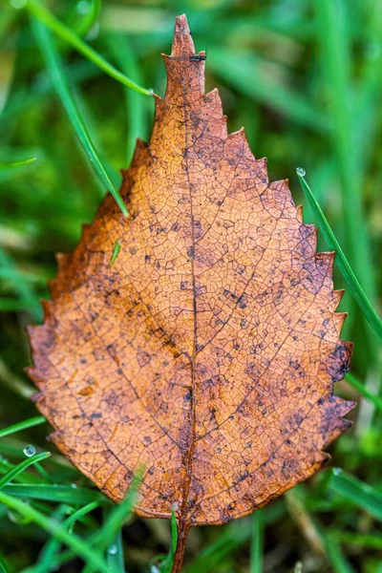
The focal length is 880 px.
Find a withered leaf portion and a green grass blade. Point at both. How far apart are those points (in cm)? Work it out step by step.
Withered leaf portion: at (194, 326), depth ≈ 7.8 cm
Green grass blade: at (73, 108), depth ≈ 8.9 cm
Difference across the image ≈ 2.5 cm
Depth difference = 8.9 - 7.8 = 1.1 cm
Distance = sqrt(difference across the image^2 + depth difference^2) = sqrt(2.5^2 + 1.1^2) = 2.7 cm
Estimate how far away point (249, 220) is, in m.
0.077
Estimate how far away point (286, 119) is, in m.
0.129
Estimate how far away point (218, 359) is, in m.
0.078
